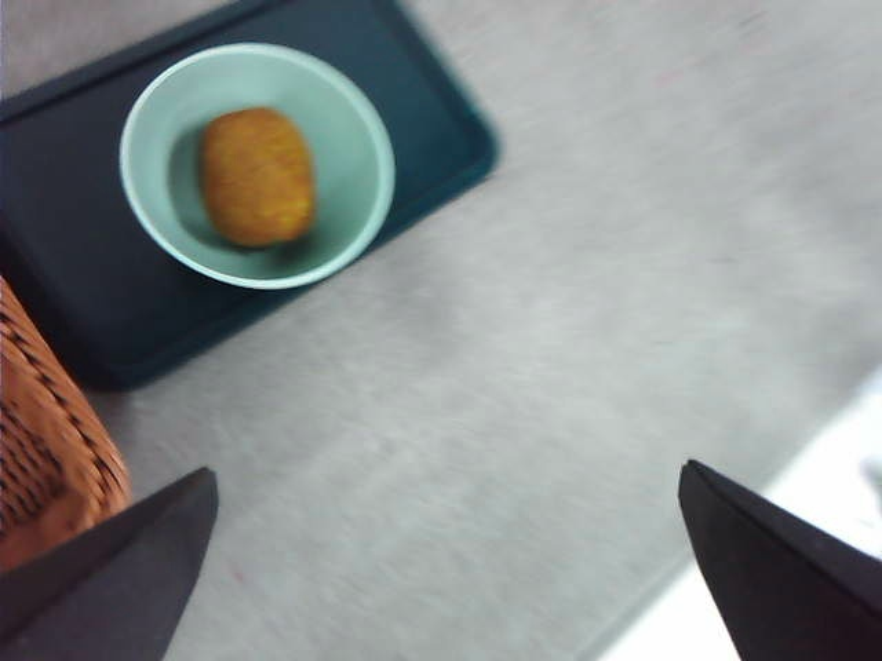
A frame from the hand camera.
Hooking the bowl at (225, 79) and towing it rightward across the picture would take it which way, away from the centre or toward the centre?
Toward the centre

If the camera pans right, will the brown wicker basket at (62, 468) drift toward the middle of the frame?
No

